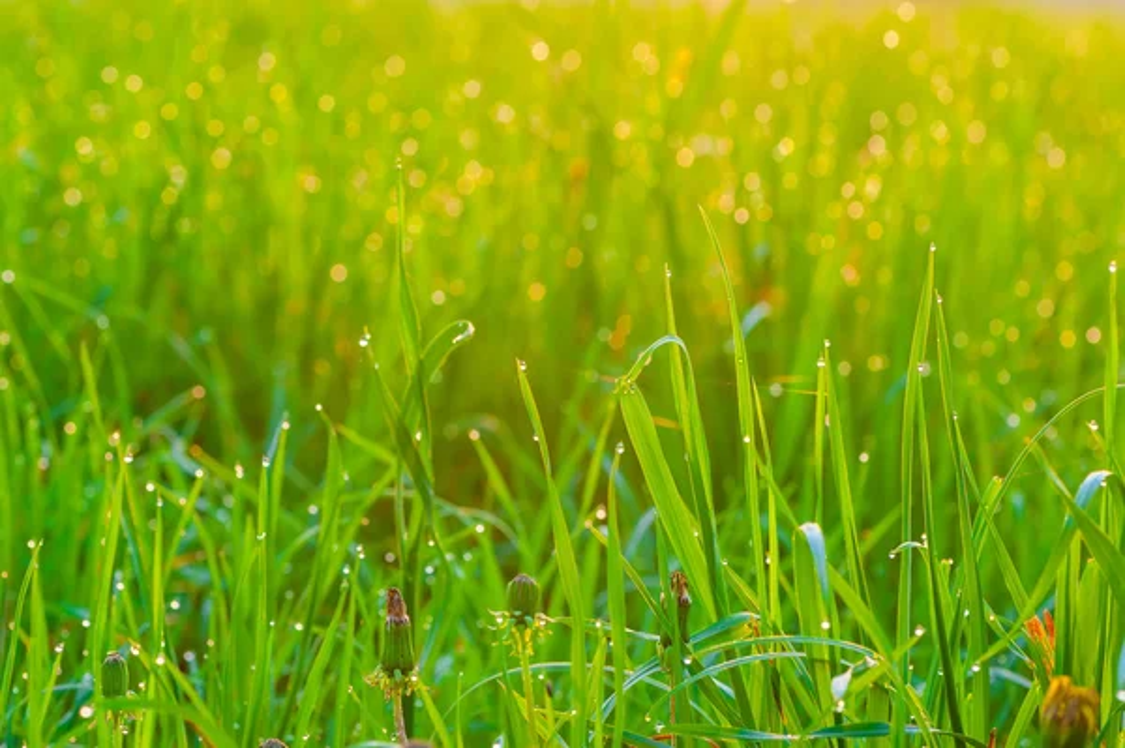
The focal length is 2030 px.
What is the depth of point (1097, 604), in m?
0.717
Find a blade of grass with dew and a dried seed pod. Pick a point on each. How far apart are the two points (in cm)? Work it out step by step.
Blade of grass with dew: pixel (694, 458), depth ≈ 72.8 cm
Dried seed pod: pixel (398, 636), depth ≈ 67.0 cm
Gap across the image ≈ 11.6 cm
Depth gap = 72.8 - 67.0 = 5.8 cm
Straight-line distance = sqrt(gap across the image^2 + depth gap^2) = sqrt(11.6^2 + 5.8^2) = 13.0 cm
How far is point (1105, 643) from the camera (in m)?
0.705
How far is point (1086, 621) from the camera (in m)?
0.711
